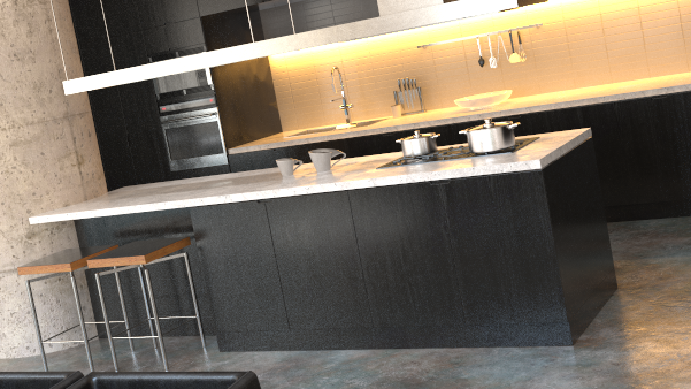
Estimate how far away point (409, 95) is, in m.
9.229
